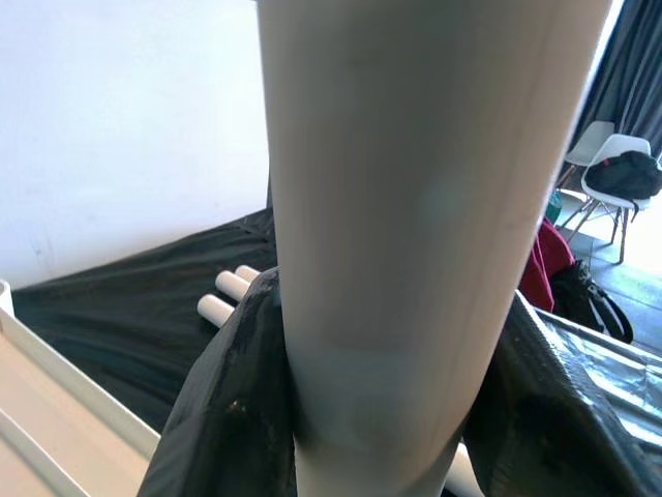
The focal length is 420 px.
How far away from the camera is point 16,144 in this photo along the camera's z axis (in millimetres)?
490

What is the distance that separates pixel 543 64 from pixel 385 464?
0.203 feet

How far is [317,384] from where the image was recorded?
2.47 inches

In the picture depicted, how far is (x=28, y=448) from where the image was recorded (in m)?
0.289

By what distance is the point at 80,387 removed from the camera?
36.4cm

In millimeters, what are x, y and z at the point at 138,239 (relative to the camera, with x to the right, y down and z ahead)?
(-324, -16, 684)

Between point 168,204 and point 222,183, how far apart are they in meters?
0.130

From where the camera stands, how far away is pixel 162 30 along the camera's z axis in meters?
0.612

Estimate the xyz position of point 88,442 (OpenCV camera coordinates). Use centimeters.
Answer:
(-18.7, 14.6, 31.4)

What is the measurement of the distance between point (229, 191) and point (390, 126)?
820 millimetres

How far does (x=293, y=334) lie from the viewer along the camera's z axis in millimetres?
62

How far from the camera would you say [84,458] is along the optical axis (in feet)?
0.980

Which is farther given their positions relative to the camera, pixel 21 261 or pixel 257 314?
pixel 21 261

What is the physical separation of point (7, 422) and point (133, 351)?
12.4 centimetres

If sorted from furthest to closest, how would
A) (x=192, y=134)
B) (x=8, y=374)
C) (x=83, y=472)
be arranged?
(x=192, y=134)
(x=8, y=374)
(x=83, y=472)

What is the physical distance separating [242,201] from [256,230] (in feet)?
0.475

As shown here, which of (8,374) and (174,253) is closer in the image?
(8,374)

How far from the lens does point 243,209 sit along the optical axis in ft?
2.909

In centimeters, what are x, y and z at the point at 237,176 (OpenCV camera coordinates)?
(-19.8, -14.6, 84.1)

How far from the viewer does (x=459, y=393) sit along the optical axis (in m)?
0.062

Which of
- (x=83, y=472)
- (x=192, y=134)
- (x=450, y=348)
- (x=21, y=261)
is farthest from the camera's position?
(x=192, y=134)

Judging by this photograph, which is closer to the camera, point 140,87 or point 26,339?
point 26,339

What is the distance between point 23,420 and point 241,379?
36.6cm
